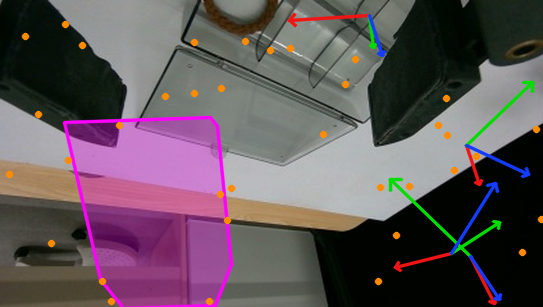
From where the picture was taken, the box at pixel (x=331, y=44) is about 24 cm away.
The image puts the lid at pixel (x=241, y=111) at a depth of 28 cm.
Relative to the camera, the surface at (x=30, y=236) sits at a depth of 139 cm.
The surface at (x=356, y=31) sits 22 cm from the camera.
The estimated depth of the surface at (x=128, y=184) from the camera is 37 cm.
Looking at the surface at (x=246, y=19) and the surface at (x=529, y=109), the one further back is the surface at (x=529, y=109).
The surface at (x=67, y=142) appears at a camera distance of 27 cm.
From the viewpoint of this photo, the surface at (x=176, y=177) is 34 cm away.
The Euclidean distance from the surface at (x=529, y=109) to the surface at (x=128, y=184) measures 56 cm.
